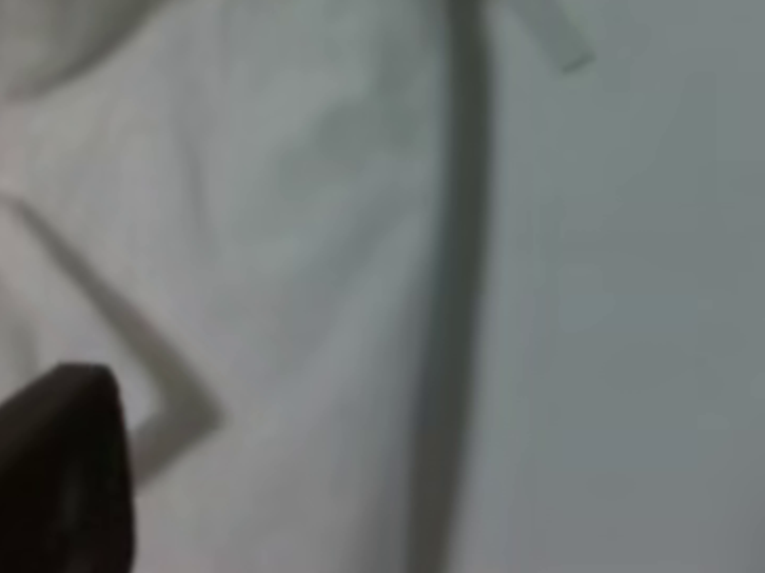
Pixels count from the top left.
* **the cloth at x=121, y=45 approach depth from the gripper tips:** 16 cm
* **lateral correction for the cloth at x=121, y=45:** Left
